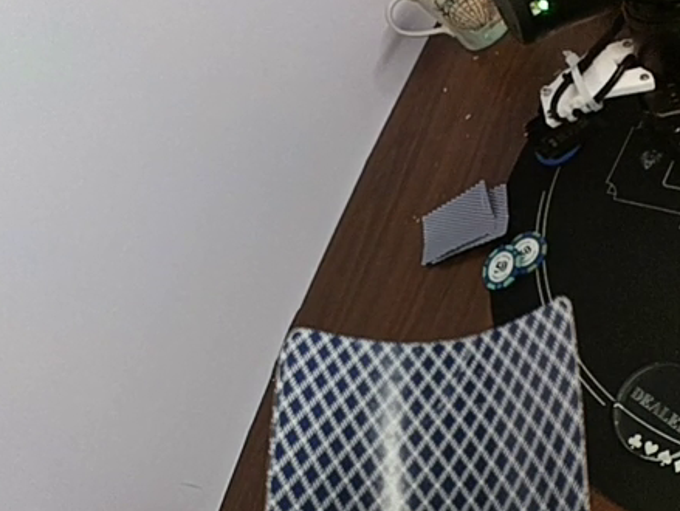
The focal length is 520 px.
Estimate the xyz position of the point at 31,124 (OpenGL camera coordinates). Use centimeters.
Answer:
(-32.5, 13.9, -47.4)

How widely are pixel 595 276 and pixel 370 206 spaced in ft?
1.061

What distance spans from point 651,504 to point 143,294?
511 millimetres

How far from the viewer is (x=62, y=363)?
49.6cm

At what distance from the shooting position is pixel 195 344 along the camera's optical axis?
0.579 metres

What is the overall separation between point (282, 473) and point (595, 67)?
290 mm

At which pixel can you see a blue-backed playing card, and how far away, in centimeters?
[418,490], 7.9 centimeters

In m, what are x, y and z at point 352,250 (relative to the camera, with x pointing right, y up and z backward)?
(0.015, 0.006, -0.611)

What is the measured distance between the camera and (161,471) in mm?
551

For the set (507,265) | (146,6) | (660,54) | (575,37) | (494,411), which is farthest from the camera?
(146,6)

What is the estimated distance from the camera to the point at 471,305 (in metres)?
0.429

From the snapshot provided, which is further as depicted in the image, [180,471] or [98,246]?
[180,471]

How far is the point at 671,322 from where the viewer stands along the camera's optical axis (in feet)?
0.933

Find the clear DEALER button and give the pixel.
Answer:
[659, 404]

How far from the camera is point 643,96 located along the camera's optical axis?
0.857 feet

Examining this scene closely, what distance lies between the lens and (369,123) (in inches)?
27.73

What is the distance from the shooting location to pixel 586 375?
315mm

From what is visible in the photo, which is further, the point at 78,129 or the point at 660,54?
the point at 78,129

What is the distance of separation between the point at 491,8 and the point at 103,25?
457 mm
